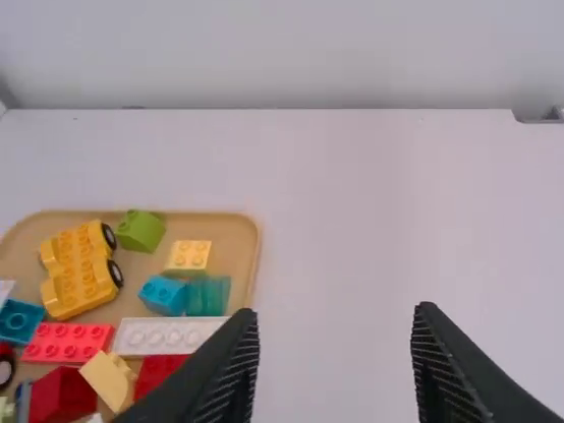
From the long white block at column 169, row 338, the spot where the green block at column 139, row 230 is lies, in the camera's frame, 5.7 cm to the left, 8.1 cm up and 6.6 cm forward.
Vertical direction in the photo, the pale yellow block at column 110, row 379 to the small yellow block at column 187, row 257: up.
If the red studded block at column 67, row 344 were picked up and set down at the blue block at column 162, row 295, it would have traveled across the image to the right.
